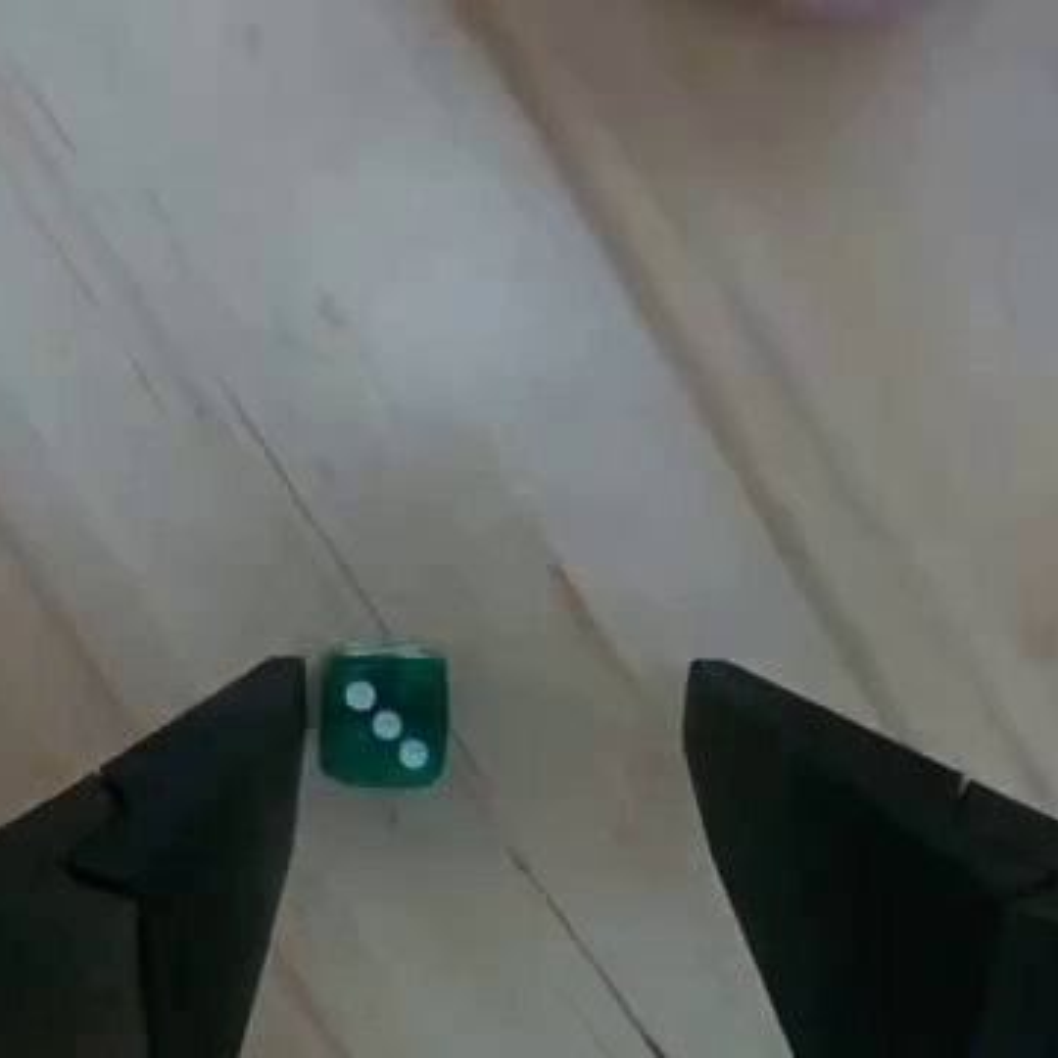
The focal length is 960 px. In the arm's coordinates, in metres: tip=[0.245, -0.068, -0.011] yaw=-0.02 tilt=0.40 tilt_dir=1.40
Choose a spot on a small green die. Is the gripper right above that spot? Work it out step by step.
Small green die: pixel (386, 721)
Spot straight below the gripper: (490, 687)
Error right in the picture: about -0.013 m
Error up in the picture: about -0.003 m
Picture right, in the arm's axes = (cos(yaw), sin(yaw)) = (cos(-0.02), sin(-0.02)) = (1.000, -0.020)
Picture up, in the arm's axes = (-sin(yaw), cos(yaw)) = (0.020, 1.000)
Move = error right * picture right + error up * picture up = -0.013 * (1.000, -0.020) + (-0.003) * (0.020, 1.000) = (-0.013, -0.003) m
Goal = tip + move = (0.245, -0.068) + (-0.013, -0.003) = (0.232, -0.071) m
Distance to move = sqrt((-0.013)^2 + (-0.003)^2) = 0.013 m
Lined up (within 0.02 m)? 0.013 < 0.02, so yes
